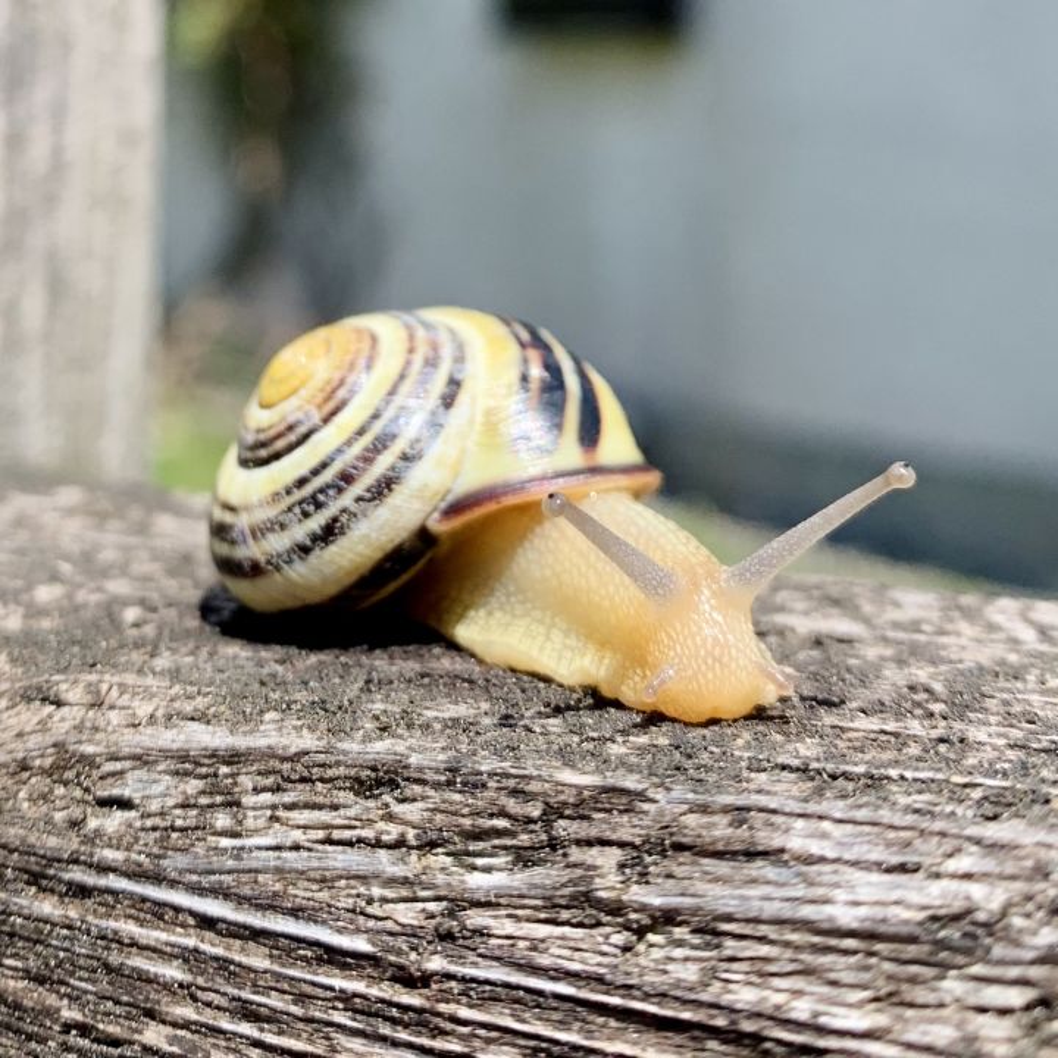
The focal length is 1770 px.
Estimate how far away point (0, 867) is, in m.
0.070
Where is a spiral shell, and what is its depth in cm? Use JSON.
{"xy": [404, 450], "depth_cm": 8.0}
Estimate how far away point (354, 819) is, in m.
0.067
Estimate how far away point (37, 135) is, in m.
0.107
